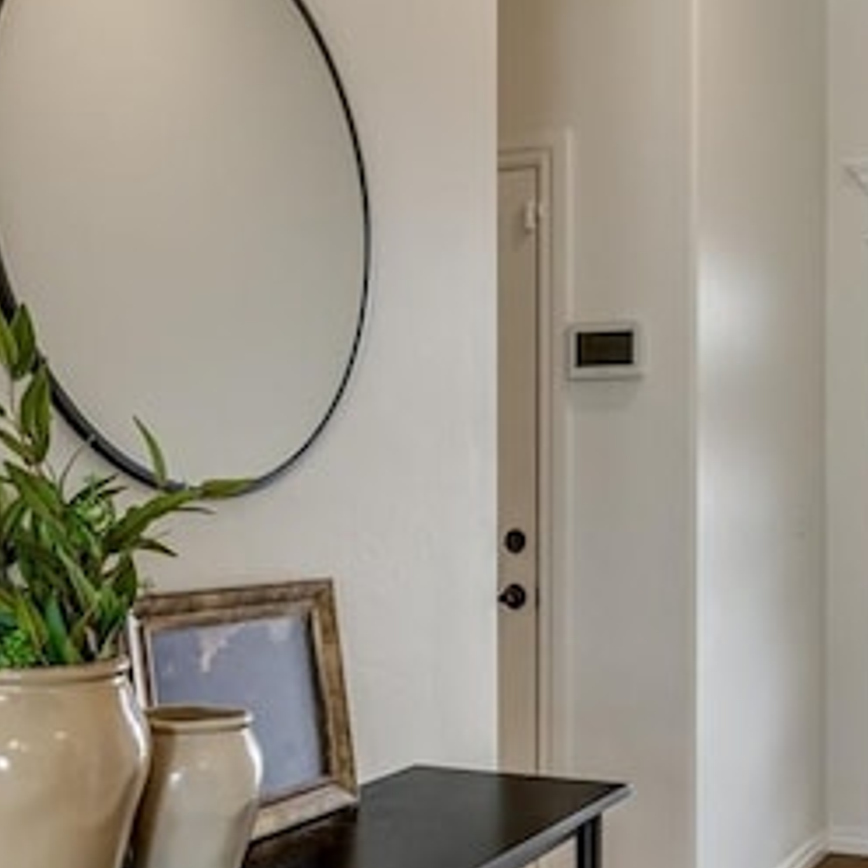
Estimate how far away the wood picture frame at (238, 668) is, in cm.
167.3
